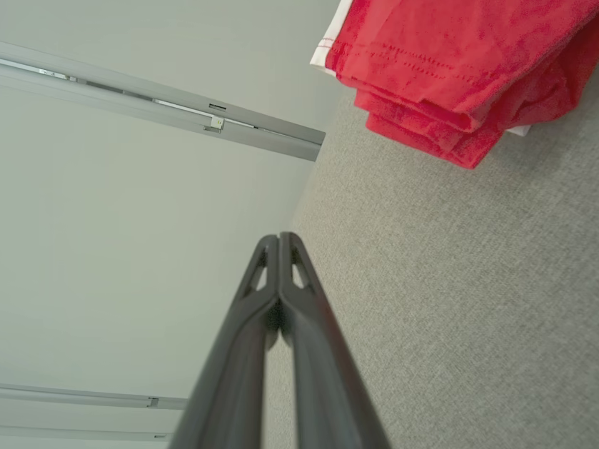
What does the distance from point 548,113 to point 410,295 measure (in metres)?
0.112

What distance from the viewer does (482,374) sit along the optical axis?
164 mm

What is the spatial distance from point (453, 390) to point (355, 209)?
0.135 metres

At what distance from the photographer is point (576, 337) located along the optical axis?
0.438 ft

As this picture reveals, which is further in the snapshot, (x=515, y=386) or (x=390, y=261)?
(x=390, y=261)

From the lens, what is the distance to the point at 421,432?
19.0 cm

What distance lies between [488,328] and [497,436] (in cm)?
4.4

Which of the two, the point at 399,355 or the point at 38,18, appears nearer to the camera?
the point at 399,355

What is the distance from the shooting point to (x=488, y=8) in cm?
12.2

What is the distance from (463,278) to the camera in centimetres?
17.7

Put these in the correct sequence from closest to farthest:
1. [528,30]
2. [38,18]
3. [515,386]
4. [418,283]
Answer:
[528,30], [515,386], [418,283], [38,18]

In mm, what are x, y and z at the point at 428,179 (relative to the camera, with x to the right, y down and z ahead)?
(72, -25, 205)

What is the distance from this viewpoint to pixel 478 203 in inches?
6.85

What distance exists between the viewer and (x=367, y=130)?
277 mm

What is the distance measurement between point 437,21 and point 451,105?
3.7cm

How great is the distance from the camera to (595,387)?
0.128 meters

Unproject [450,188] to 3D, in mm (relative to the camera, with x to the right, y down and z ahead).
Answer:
(78, -19, 190)

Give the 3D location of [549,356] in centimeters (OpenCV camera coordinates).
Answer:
(9.4, 5.0, 14.1)

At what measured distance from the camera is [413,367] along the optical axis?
0.200 metres

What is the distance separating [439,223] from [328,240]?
12.3cm

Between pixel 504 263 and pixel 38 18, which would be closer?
pixel 504 263

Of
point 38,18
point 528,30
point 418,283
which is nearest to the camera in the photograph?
point 528,30
